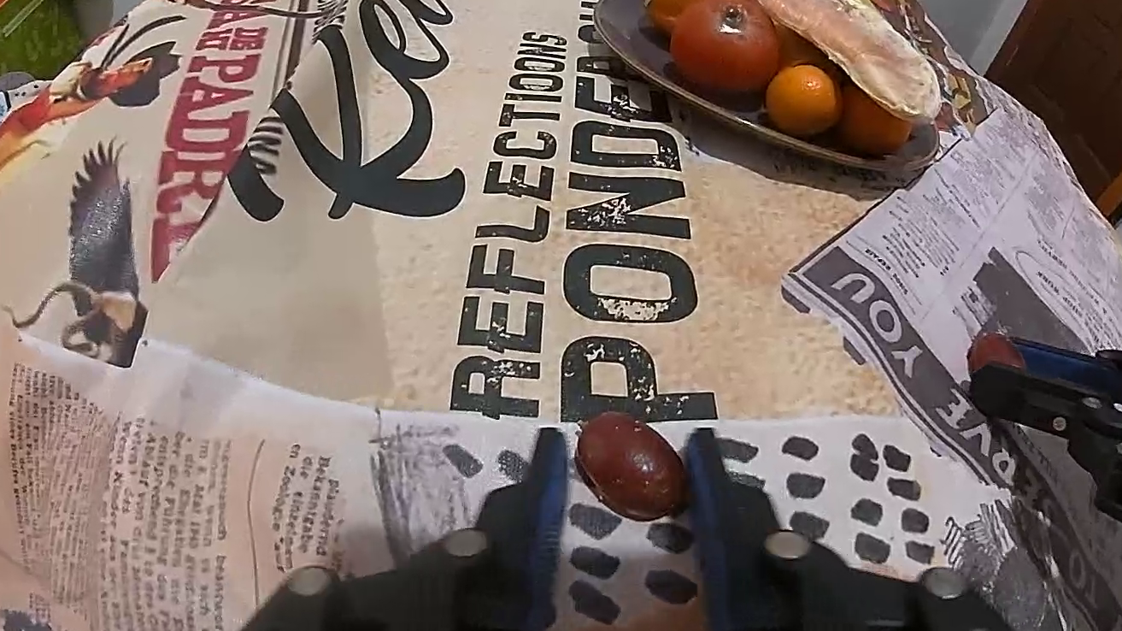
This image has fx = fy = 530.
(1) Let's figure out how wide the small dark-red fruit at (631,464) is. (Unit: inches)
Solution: 0.8 inches
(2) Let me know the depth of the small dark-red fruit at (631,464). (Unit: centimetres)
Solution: 11.6 centimetres
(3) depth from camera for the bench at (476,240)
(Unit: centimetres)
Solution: 15.8 centimetres
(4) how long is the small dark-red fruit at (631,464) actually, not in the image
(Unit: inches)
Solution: 1.2 inches
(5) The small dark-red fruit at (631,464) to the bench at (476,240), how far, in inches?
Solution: 3.4 inches
